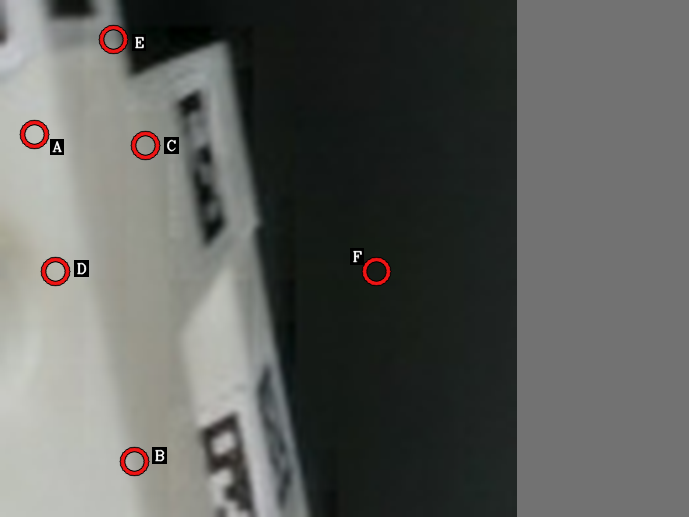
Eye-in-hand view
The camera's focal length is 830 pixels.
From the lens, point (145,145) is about 17.0 centimeters away.
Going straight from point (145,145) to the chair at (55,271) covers 3.2 centimeters.
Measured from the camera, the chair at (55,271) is 14.2 centimeters away.
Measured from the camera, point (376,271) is 23.3 centimeters away.
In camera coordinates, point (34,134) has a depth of 14.1 centimeters.
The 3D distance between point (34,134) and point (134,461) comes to 3.4 centimeters.
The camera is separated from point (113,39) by 16.2 centimeters.
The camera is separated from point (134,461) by 14.4 centimeters.
